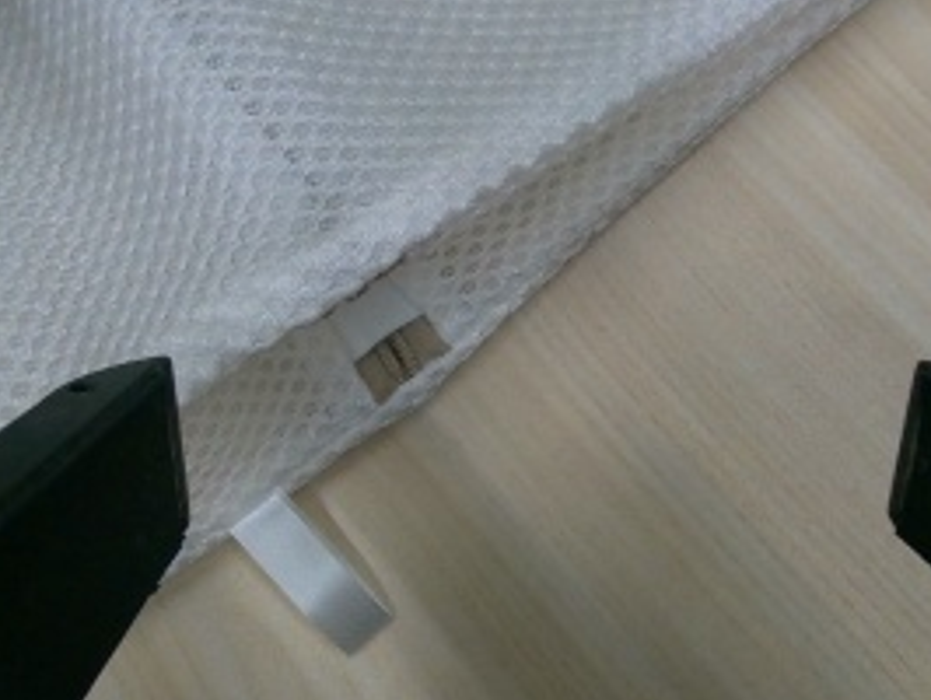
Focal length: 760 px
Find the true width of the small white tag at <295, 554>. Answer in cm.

roughly 1.1 centimeters

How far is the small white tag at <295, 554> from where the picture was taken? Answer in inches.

roughly 5.2 inches

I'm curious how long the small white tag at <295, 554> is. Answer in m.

roughly 0.029 meters

